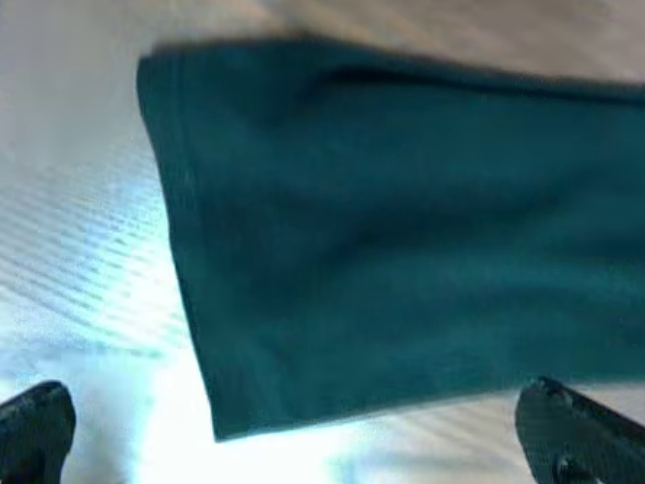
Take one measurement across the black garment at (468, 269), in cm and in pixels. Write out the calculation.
Physical size: about 17.8 cm
Opposite edges: (445, 65), (483, 390)
Size in the image = sqrt((483 - 445)^2 + (390 - 65)^2) = 327 px
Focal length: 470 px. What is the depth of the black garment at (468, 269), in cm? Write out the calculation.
Distance from the camera = focal length * physical size / size in the image = 470 * 17.8 / 327 = 25.6 cm
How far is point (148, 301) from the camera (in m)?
0.254
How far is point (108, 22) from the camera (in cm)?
21.9
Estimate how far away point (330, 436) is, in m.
0.278
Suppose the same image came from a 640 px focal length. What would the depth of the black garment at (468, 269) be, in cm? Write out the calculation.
Distance from the camera = focal length * physical size / size in the image = 640 * 17.8 / 327 = 34.8 cm
